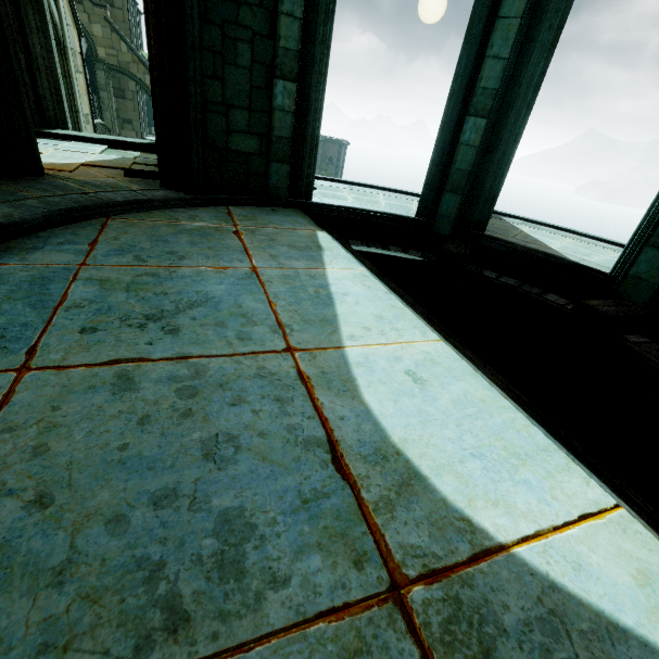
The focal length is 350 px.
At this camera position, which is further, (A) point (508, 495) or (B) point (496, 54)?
(B) point (496, 54)

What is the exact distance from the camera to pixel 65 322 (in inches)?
96.4

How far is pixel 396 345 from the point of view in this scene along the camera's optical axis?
2893 mm

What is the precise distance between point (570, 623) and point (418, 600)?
0.59 meters

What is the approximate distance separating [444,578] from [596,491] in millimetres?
1125

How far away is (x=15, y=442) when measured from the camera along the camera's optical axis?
1599mm

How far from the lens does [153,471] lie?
5.19 feet

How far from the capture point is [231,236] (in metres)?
4.68

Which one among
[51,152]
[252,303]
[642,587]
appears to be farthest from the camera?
[51,152]

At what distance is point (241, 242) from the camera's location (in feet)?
14.8

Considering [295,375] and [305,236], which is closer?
[295,375]

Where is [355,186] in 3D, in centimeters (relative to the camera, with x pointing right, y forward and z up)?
(75, 1014, 414)

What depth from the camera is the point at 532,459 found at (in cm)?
202

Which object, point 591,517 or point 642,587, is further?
point 591,517

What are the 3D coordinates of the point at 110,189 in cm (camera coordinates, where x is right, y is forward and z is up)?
(-349, 554, 222)

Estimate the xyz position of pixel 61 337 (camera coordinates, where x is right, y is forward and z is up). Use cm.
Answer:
(-179, 231, -5)

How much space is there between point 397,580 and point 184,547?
846 mm

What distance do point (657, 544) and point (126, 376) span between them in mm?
2941

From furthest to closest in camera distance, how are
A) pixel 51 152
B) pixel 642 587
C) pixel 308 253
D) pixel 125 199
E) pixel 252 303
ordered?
pixel 51 152
pixel 125 199
pixel 308 253
pixel 252 303
pixel 642 587

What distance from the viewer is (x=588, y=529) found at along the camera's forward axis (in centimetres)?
168

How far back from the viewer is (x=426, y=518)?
1.60 metres

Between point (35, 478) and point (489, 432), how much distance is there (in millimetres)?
2362

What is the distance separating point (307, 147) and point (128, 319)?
203 inches
